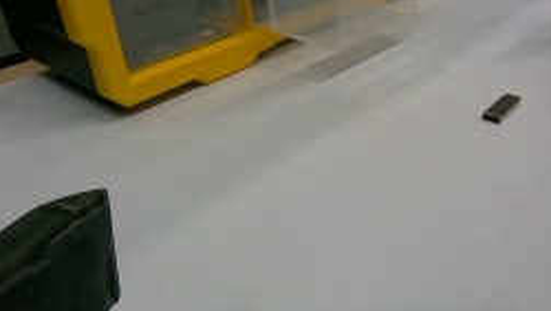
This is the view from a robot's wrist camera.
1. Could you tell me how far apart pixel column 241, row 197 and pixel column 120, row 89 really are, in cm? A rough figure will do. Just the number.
13
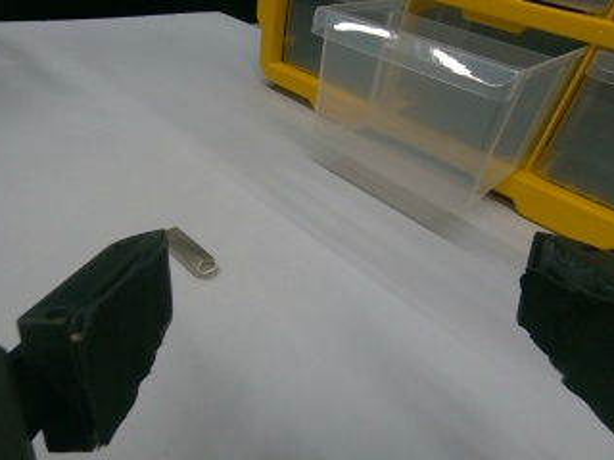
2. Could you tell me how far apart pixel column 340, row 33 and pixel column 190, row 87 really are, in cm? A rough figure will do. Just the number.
20
